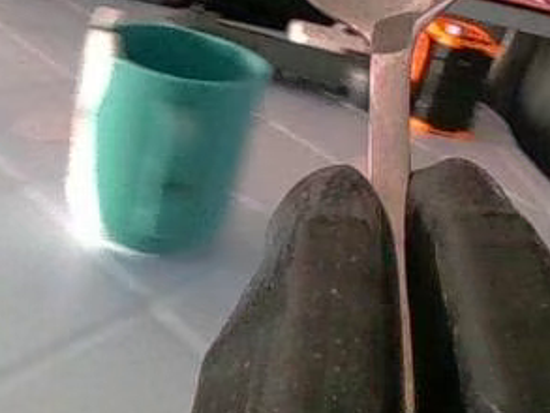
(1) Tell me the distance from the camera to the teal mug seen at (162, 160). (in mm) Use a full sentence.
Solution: The estimated depth of the teal mug seen at (162, 160) from the camera is 325 millimetres.
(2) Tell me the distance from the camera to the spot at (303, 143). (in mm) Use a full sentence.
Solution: The estimated depth of the spot at (303, 143) from the camera is 547 millimetres.
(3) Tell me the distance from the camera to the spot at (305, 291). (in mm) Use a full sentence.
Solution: The estimated depth of the spot at (305, 291) from the camera is 67 millimetres.
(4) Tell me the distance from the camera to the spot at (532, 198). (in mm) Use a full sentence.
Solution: The estimated depth of the spot at (532, 198) from the camera is 572 millimetres.
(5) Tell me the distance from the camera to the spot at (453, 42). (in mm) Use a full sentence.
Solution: The estimated depth of the spot at (453, 42) from the camera is 612 millimetres.
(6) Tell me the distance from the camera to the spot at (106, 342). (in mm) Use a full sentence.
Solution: The estimated depth of the spot at (106, 342) from the camera is 304 millimetres.
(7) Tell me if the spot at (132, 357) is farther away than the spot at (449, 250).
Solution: yes
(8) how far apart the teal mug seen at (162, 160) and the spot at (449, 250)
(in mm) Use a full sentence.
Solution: The 3D distance between the teal mug seen at (162, 160) and the spot at (449, 250) comes to 262 millimetres.
